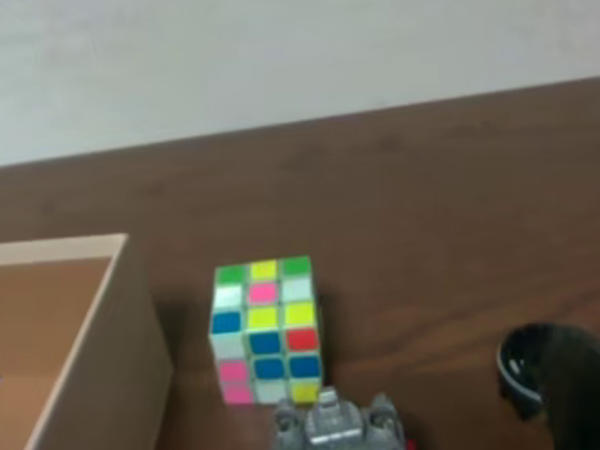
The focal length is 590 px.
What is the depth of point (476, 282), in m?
0.368
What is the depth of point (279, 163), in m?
0.552
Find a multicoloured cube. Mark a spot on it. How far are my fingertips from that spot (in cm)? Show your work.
Where the fingertips would meet: at (257, 370), depth: about 9.5 cm
Multicoloured cube: at (266, 313), depth: about 29.8 cm
Ahead = object depth - fingertip depth = 29.8 - 9.5 = 20.3 cm
Right of the fingertips: about 0.4 cm
Down from the fingertips: about 4.6 cm
Distance = sqrt(ahead^2 + right^2 + down^2) = sqrt(20.3^2 + 0.4^2 + 4.6^2) = 20.8 cm
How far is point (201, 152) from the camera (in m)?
0.604
